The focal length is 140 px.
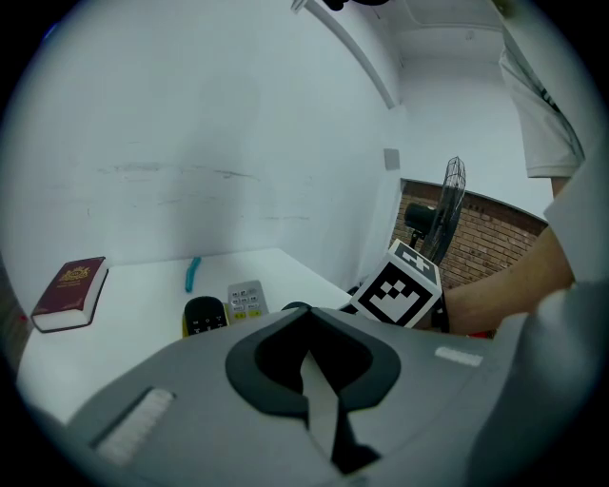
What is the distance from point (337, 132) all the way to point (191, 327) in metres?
0.931

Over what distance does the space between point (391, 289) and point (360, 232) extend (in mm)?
1215

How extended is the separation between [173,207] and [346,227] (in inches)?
39.36

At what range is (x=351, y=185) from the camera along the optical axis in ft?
3.013

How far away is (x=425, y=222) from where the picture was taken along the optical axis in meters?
0.662

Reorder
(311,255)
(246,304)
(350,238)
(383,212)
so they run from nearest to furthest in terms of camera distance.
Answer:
(246,304) < (311,255) < (350,238) < (383,212)

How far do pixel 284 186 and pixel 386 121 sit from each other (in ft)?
4.400

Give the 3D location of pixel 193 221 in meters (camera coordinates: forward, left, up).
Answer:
(0.383, 0.353, 0.068)

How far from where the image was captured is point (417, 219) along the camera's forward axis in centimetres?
70.8

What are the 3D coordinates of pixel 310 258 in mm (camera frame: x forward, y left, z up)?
(859, -29, -93)

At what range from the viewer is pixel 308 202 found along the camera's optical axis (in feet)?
2.294

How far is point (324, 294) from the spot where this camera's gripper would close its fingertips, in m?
0.303

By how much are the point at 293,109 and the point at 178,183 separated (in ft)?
1.671

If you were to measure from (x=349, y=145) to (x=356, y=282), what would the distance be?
4.649ft

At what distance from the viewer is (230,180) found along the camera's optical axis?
423 millimetres

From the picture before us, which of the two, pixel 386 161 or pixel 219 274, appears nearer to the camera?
pixel 219 274

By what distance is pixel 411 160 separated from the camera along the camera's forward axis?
1110 millimetres

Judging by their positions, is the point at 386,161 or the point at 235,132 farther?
the point at 386,161

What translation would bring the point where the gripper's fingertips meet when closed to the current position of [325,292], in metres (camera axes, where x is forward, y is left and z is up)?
(0.293, -0.050, -0.092)

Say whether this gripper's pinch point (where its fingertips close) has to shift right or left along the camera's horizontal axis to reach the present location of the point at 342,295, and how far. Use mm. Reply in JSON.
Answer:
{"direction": "right", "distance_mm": 98}

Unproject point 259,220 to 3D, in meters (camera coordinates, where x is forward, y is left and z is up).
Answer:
(0.549, 0.184, 0.090)

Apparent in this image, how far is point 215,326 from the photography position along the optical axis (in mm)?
122

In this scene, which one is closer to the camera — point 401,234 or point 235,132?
point 235,132

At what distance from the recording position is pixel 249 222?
0.524m

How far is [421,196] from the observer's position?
1.216 metres

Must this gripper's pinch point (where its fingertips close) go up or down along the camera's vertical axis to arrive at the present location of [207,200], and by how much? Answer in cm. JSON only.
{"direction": "up", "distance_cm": 18.9}

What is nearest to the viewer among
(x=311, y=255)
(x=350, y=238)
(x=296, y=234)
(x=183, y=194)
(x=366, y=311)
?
(x=366, y=311)
